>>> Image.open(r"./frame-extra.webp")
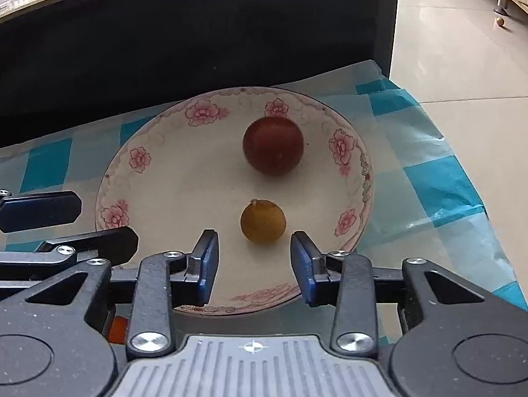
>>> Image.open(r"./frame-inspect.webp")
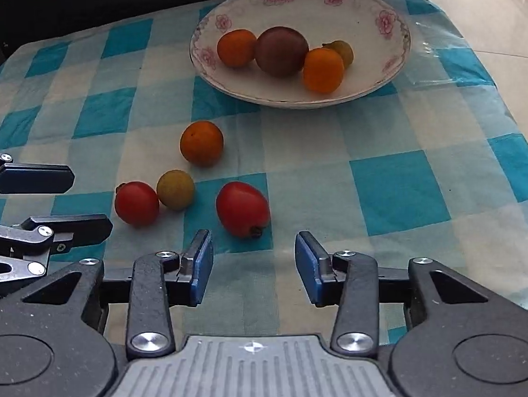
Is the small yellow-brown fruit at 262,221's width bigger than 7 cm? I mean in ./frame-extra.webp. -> No
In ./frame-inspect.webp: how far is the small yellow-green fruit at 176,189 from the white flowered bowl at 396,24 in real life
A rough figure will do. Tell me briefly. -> Looks like 22 cm.
